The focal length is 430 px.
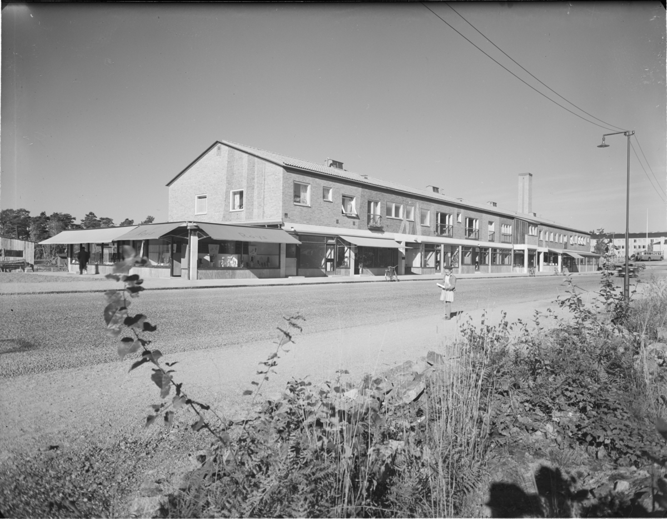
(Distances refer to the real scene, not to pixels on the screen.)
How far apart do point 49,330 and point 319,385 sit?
17.2ft

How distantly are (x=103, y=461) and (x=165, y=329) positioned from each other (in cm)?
473

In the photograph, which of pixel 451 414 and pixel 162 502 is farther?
pixel 451 414

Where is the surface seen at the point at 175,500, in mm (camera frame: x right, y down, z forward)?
(-834, 1277, 2285)

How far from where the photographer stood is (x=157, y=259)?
22297 millimetres

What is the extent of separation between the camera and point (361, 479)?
7.50ft

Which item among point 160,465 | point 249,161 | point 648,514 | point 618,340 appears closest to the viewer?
point 648,514

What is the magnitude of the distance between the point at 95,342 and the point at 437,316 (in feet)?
21.8

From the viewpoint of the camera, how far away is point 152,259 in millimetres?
22344

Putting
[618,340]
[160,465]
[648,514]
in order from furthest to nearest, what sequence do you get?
[618,340]
[160,465]
[648,514]

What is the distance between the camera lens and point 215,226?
2111 cm

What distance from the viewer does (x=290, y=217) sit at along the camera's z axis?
2414 centimetres

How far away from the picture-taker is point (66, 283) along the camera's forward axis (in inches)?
627

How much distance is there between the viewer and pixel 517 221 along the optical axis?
4719 centimetres

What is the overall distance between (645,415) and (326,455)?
2.35m

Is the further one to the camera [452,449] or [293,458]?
[452,449]

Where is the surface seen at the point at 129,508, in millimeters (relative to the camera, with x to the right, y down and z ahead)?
(-1097, 1339, 2326)

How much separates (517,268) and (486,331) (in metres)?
45.4

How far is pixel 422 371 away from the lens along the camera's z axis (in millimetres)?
4223

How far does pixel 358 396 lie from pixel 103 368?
10.8ft

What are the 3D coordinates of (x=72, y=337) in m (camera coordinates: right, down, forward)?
(-3.88, 1.16, 6.42)

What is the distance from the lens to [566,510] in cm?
246

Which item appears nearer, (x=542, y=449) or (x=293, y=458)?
(x=293, y=458)
